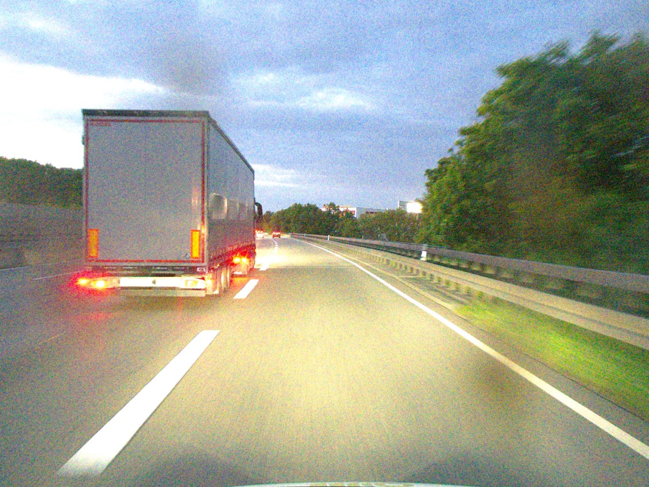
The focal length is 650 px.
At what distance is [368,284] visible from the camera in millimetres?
20687

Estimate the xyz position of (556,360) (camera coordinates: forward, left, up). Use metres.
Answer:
(8.12, -2.88, -1.38)

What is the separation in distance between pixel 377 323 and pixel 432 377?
14.2 ft

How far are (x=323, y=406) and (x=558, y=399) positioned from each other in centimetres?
228

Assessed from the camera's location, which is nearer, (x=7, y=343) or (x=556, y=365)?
(x=556, y=365)

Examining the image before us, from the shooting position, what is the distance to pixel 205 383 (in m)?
6.83

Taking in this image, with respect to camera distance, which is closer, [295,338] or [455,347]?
[455,347]

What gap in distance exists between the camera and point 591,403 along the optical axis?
20.1 feet

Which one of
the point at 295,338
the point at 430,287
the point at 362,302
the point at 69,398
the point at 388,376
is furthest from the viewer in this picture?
the point at 430,287

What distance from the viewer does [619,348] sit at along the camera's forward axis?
8178mm

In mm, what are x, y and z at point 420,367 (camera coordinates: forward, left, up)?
(7833, -1154, -1410)

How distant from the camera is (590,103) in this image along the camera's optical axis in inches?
869

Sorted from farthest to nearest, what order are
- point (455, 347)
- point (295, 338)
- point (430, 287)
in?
point (430, 287) > point (295, 338) > point (455, 347)

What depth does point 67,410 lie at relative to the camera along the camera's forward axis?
582 centimetres

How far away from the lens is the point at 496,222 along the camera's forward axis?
110 feet

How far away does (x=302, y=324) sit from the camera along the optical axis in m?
11.5

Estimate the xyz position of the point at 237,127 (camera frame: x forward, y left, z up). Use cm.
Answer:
(1218, 163, 205)

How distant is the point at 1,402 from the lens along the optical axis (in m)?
6.07

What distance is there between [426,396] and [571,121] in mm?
17759

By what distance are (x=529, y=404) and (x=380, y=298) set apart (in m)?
10.4

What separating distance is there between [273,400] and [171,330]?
16.8ft

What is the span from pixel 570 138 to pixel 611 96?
2.01m
